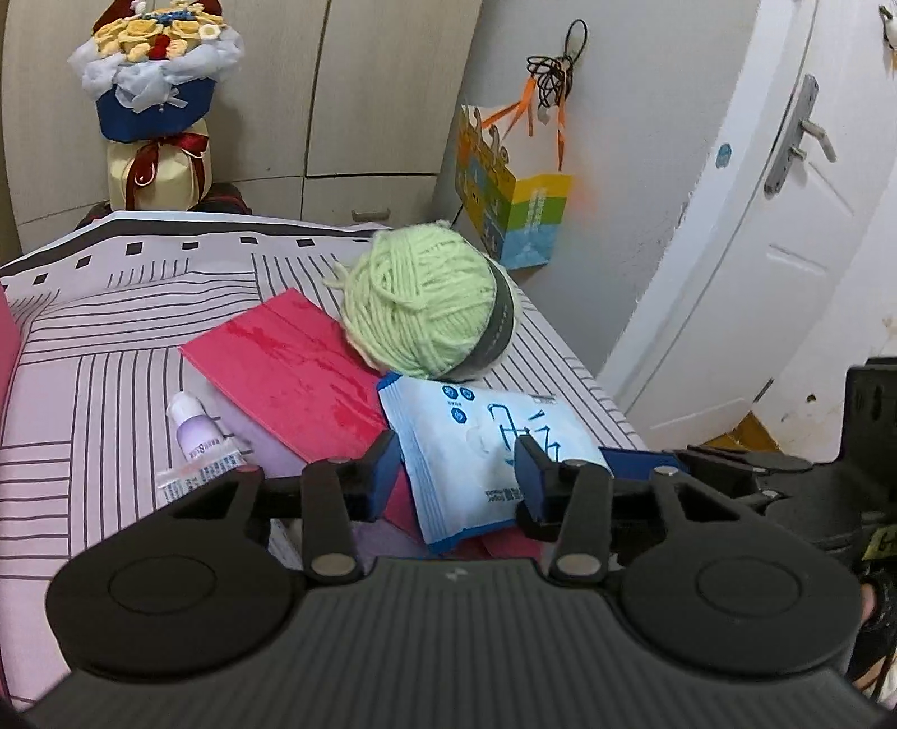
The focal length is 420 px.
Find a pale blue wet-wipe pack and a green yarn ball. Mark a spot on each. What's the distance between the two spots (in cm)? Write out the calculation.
Pale blue wet-wipe pack: pixel (459, 434), depth ≈ 16.7 cm
Green yarn ball: pixel (419, 297), depth ≈ 18.0 cm
Difference in the image plane ≈ 5.9 cm
Depth difference = 18.0 − 16.7 = 1.3 cm
Distance = √(difference in the image plane² + depth difference²) = √(5.9² + 1.3²) = 6.0 cm
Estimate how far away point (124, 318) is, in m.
0.217
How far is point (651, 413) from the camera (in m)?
0.837
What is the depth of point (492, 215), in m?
0.670
